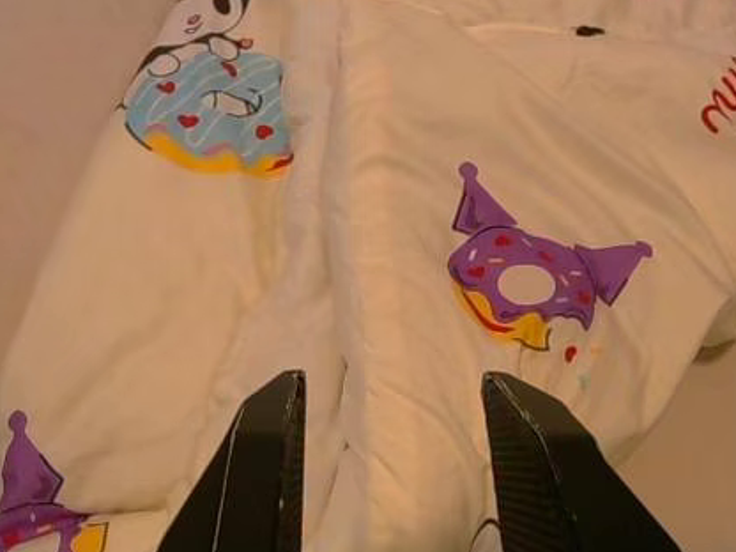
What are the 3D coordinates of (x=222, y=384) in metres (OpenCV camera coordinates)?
(-0.080, 0.060, 0.390)

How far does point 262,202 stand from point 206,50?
13.9 cm

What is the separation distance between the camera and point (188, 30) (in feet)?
1.805

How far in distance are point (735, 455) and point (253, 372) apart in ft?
0.992

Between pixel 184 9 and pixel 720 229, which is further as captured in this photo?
pixel 184 9

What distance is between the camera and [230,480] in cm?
8.2

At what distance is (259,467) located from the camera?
83mm

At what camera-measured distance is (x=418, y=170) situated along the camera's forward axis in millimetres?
427

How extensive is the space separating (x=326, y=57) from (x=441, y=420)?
290 mm

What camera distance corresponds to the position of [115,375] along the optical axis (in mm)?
407

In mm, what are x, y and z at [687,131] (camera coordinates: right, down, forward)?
(192, -87, 449)

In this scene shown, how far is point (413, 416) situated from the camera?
1.137 ft

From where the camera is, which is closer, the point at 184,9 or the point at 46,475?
the point at 46,475

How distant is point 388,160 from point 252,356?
0.457 ft

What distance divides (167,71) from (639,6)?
0.398 m

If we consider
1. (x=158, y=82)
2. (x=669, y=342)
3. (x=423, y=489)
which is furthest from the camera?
(x=158, y=82)

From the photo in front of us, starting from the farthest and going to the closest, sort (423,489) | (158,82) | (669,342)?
(158,82), (669,342), (423,489)

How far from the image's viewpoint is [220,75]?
0.532 meters

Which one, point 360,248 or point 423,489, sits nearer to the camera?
point 423,489

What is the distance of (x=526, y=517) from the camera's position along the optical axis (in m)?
0.094

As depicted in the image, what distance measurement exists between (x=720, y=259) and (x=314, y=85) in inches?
11.11

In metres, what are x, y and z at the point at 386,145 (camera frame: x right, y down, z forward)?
(0.011, -0.076, 0.433)

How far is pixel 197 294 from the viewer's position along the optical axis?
0.442m
